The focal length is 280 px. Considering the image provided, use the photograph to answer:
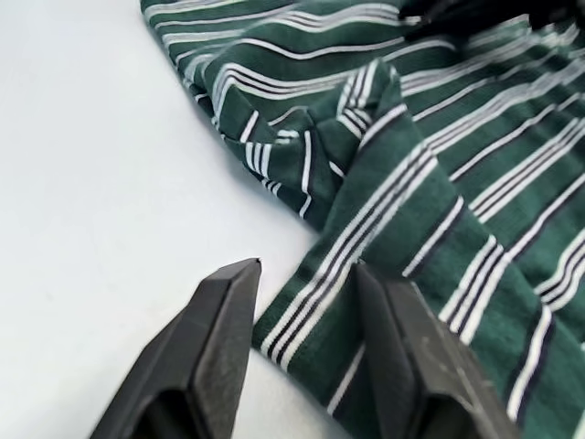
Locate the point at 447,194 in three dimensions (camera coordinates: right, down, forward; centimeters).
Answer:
(5.6, -1.6, 10.4)

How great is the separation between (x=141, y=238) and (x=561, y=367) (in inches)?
6.22

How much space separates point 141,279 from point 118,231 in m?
0.024

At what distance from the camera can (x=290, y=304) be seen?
0.099m

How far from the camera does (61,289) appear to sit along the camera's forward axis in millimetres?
102

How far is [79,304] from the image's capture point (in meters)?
0.101

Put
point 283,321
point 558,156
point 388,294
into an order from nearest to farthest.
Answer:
point 388,294
point 283,321
point 558,156

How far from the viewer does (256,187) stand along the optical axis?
0.127 meters

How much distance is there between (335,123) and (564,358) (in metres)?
0.116

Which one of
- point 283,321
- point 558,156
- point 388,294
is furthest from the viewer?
point 558,156

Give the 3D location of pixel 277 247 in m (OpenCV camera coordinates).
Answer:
(-0.008, 0.005, 0.114)

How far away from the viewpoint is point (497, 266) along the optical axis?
0.100m

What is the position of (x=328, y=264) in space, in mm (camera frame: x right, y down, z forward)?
(12, 11, 102)

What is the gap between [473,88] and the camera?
15.7cm

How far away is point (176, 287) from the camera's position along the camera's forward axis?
0.344 feet

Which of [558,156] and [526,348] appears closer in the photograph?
[526,348]

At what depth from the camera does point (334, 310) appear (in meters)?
0.096

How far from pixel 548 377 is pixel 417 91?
0.455 ft

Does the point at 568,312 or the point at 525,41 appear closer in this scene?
the point at 568,312

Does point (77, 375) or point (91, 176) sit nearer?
point (77, 375)

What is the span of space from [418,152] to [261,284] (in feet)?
0.256

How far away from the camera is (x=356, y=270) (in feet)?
0.328

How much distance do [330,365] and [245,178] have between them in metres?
0.086
